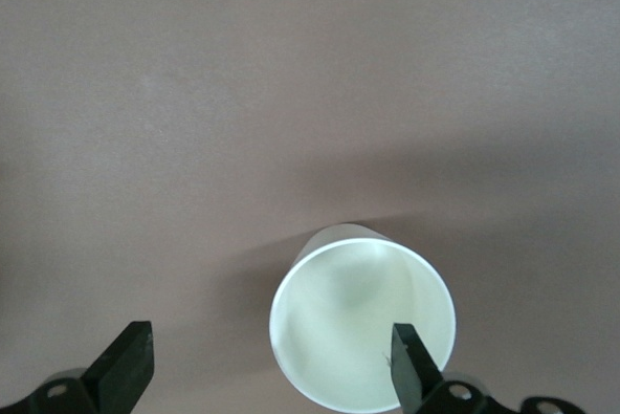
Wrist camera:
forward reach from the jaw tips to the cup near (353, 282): 8 centimetres
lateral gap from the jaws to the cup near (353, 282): 4 centimetres to the right
